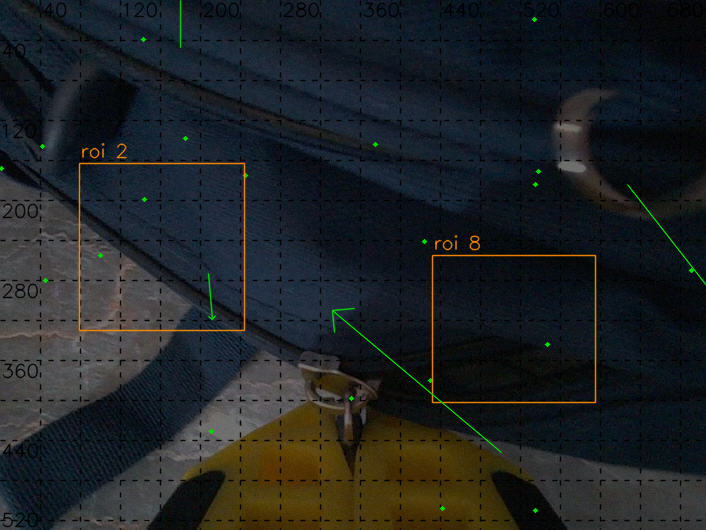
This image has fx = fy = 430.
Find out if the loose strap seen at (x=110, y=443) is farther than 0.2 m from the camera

no

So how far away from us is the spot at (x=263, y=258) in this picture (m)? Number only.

0.098

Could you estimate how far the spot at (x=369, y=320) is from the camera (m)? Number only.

0.092

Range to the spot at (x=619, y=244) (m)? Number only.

0.074

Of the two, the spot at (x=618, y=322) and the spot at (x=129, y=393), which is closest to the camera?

spot at (x=618, y=322)

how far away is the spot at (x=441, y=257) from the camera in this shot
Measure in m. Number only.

0.086

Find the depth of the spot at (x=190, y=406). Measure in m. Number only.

0.136

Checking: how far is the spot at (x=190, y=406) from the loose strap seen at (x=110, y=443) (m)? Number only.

0.026

